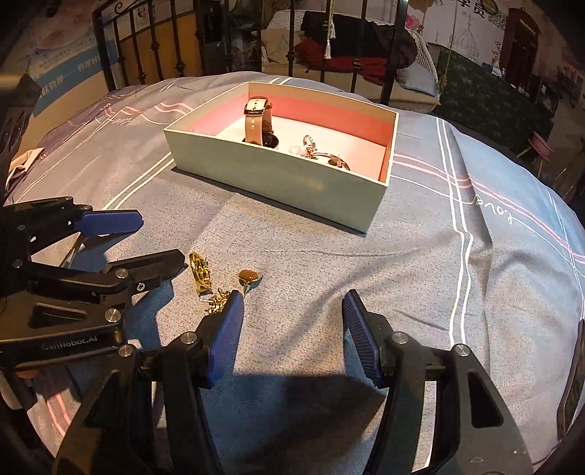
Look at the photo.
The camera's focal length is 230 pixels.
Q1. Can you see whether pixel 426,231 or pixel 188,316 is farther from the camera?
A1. pixel 426,231

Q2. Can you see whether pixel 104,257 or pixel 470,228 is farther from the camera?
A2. pixel 470,228

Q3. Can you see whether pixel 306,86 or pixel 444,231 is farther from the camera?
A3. pixel 306,86

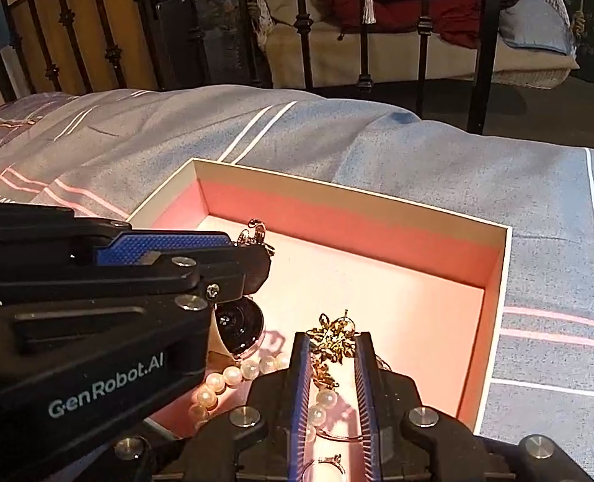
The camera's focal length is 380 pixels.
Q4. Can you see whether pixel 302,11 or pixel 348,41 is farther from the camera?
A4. pixel 348,41

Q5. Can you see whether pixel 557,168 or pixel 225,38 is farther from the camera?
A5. pixel 225,38

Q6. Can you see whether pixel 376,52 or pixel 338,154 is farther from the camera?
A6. pixel 376,52

